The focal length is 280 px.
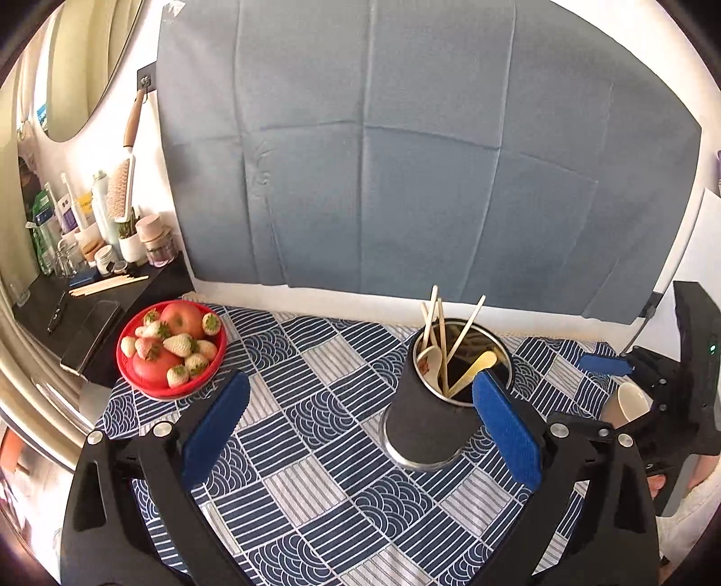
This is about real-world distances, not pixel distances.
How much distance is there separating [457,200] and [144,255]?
621 millimetres

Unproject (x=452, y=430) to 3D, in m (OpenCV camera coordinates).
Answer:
(0.084, 0.124, 0.221)

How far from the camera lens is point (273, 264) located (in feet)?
1.691

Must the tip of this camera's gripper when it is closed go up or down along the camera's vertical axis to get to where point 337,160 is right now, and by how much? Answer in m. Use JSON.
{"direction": "up", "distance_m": 0.233}

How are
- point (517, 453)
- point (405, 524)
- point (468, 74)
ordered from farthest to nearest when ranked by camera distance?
point (468, 74) > point (405, 524) > point (517, 453)

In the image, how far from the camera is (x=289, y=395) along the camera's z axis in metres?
0.366

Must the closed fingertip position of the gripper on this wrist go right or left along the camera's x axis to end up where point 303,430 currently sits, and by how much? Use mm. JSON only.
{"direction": "left", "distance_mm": 73}

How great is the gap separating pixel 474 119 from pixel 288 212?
33.1 centimetres

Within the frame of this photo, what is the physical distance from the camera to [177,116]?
1.101 ft

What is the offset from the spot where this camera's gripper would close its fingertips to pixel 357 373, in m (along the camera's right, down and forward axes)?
(-0.003, 0.086, 0.275)

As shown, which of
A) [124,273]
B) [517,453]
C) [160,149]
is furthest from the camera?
[124,273]

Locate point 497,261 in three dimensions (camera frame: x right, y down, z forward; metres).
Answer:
(0.248, -0.057, 0.456)

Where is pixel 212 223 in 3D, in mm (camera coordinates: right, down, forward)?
(-283, -135, 470)

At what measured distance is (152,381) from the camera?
0.271 m

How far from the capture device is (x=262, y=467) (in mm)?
278

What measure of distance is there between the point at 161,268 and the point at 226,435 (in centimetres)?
53.7

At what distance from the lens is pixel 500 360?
24.8cm

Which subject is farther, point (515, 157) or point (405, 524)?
point (515, 157)

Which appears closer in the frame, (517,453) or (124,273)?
(517,453)

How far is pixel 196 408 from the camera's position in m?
0.076

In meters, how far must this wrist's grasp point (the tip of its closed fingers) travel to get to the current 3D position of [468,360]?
0.195

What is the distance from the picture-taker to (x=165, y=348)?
29.9cm

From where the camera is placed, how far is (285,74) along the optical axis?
11.82 inches

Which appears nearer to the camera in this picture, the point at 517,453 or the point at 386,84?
the point at 517,453

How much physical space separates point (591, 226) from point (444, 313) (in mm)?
352

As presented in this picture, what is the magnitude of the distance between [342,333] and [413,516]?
1.008ft

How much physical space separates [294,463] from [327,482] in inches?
1.85
